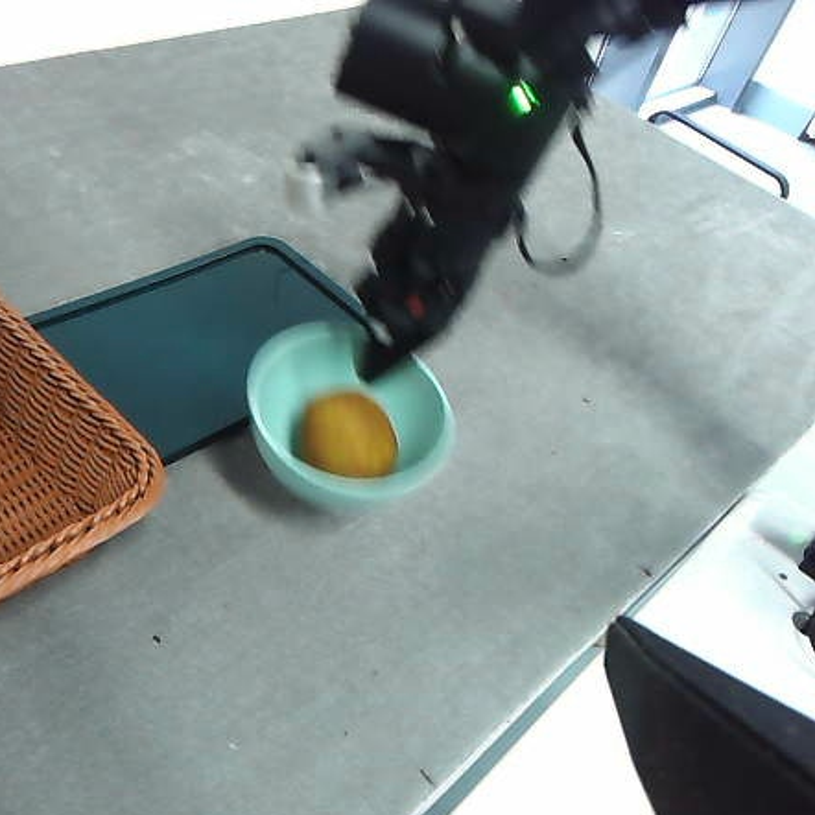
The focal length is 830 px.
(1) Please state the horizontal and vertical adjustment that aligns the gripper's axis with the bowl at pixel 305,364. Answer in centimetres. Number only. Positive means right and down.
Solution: (0.2, 6.9)
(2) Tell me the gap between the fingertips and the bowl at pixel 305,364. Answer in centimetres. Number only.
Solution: 41.9
